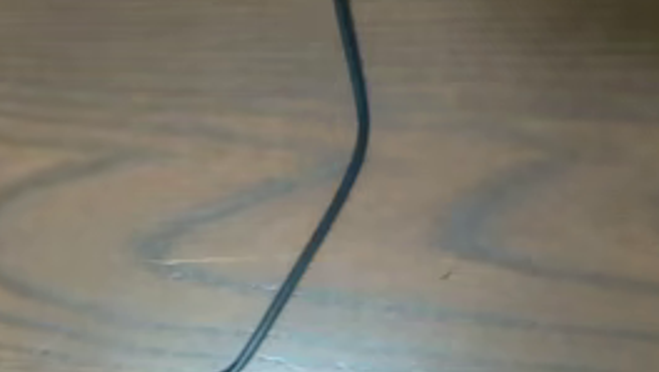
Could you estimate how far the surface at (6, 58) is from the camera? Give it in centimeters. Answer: approx. 38.9 cm
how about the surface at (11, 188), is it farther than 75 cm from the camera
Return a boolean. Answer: false
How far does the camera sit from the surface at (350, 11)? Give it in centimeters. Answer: approx. 36.6 cm
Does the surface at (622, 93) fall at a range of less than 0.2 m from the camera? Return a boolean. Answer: false
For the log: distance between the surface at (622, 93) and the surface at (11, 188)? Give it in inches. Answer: approx. 11.1 in
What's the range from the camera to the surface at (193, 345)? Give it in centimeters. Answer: approx. 36.3 cm
